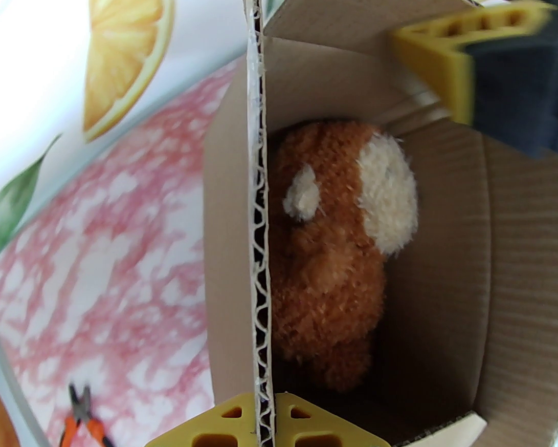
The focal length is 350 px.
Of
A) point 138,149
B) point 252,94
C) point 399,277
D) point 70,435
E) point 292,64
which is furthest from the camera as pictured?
point 138,149

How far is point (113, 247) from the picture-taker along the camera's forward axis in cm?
43.2

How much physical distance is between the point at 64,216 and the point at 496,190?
54.0 cm

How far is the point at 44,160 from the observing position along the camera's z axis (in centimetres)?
44.0

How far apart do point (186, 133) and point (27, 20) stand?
0.987ft

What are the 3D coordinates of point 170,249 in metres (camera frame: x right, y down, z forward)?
(-0.139, 0.032, 0.425)

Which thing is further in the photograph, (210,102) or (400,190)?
(210,102)

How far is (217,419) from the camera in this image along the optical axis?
2.79 inches

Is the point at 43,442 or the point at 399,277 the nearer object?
the point at 399,277

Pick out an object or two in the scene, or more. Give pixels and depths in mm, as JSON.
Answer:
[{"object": "plush toy", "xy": [330, 259], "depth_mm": 207}]

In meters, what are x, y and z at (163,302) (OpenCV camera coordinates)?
(-0.141, 0.097, 0.400)

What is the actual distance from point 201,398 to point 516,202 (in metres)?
0.367

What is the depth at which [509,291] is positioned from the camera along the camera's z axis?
6.01 inches

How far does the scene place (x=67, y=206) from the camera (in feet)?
1.519

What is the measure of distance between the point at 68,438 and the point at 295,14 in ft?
1.670

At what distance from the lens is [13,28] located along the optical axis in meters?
0.256

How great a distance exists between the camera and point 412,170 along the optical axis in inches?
8.55

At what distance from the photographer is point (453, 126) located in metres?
0.183
